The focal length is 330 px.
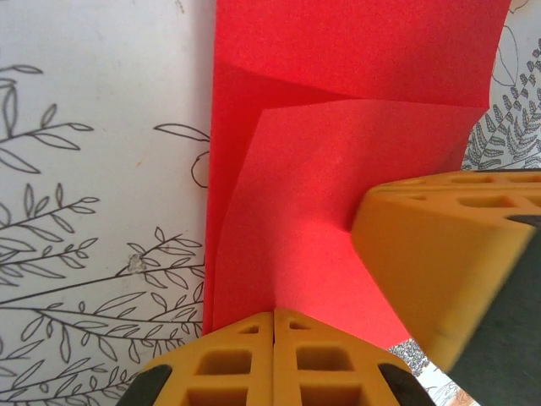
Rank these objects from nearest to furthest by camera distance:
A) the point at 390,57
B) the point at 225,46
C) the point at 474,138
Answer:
the point at 225,46
the point at 390,57
the point at 474,138

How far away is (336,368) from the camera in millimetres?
72

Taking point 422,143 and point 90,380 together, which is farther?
point 422,143

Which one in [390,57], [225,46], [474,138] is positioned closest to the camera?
[225,46]

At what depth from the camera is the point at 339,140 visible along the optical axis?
0.266ft

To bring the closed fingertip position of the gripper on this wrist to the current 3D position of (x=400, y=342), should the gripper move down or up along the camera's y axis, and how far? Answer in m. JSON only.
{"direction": "down", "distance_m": 0.023}

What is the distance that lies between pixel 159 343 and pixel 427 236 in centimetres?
6.5

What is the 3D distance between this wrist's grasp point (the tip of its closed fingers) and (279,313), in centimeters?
0.9

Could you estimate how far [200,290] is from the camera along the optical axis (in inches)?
3.09

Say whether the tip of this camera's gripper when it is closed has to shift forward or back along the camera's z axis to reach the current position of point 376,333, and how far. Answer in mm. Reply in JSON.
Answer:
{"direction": "forward", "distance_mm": 30}

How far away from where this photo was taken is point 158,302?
7.4 cm

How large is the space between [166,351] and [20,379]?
0.03 meters

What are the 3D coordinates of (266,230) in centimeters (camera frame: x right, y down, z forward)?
(0.0, 0.7, 8.0)

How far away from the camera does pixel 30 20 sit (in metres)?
0.05

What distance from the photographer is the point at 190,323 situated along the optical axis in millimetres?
80

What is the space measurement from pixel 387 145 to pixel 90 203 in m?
0.07

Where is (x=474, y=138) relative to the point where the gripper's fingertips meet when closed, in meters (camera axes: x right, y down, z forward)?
(0.071, -0.058, 0.022)

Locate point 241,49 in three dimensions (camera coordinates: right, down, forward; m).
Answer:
(-0.005, -0.029, 0.062)

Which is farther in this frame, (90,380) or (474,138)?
(474,138)

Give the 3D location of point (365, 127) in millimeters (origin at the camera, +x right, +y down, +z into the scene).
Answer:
(25, -19, 84)

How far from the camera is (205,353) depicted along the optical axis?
0.230ft

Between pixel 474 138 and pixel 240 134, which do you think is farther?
pixel 474 138

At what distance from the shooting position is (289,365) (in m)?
0.06

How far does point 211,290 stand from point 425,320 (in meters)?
0.05

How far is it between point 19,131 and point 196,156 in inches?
1.14

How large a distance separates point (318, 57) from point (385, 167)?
0.124 ft

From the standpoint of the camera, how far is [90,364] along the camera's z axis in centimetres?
7.0
